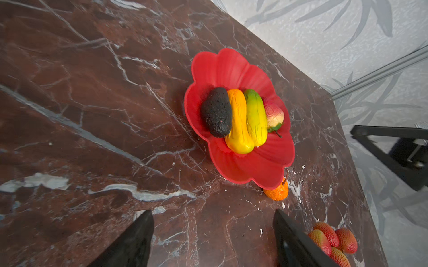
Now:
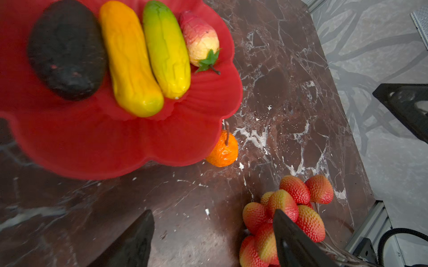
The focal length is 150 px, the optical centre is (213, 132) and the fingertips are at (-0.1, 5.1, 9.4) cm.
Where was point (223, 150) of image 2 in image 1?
[281, 188]
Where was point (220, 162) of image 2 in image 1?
[277, 195]
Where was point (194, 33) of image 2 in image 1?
[272, 112]
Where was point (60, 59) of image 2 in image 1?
[224, 118]
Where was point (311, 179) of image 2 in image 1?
[339, 230]
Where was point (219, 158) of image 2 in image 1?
[276, 192]
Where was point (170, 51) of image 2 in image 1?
[260, 120]
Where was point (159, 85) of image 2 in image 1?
[252, 138]
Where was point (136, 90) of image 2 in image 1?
[244, 138]
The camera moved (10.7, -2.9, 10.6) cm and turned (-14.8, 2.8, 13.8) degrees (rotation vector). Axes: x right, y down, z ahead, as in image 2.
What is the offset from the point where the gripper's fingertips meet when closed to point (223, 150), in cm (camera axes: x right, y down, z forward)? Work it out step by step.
Match in image 1: (281, 188)
Lens distortion: small
Corrected for the turn = (281, 188) rotated by (14.8, -2.8, -13.8) degrees = (276, 131)
Shift in x = 276 - 223 = 53 px
Pixels from centre = 276 - 213 = 63 px
Depth = (focal length × move right - pixels from centre × move ahead) / shift = (150 × 10.7 - 63 × 10.6) / 53 = (1605 - 667.8) / 53 = 937.2 / 53 = 17.7 cm
Right of the camera ≈ 1.2 cm
Down from the camera ≈ 1.9 cm
Offset = (right, down, depth) - fingertips = (1.2, 1.9, 17.7) - (-0.1, 5.1, 9.4) = (1.3, -3.2, 8.3) cm
If I closed now, would that point be between the fingertips? no
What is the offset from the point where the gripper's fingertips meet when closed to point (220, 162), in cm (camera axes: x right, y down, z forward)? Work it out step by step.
Match in image 1: (277, 195)
Lens distortion: small
Corrected for the turn = (277, 195) rotated by (14.8, -2.8, -13.8) degrees = (273, 138)
Shift in x = 273 - 220 = 53 px
Pixels from centre = 273 - 213 = 60 px
Depth = (focal length × move right - pixels from centre × move ahead) / shift = (150 × 10.7 - 60 × 10.6) / 53 = (1605 - 636) / 53 = 969 / 53 = 18.3 cm
Right of the camera ≈ 0.8 cm
Down from the camera ≈ 3.3 cm
Offset = (right, down, depth) - fingertips = (0.8, 3.3, 18.3) - (-0.1, 5.1, 9.4) = (0.9, -1.8, 8.9) cm
If I closed now, would that point be between the fingertips? no
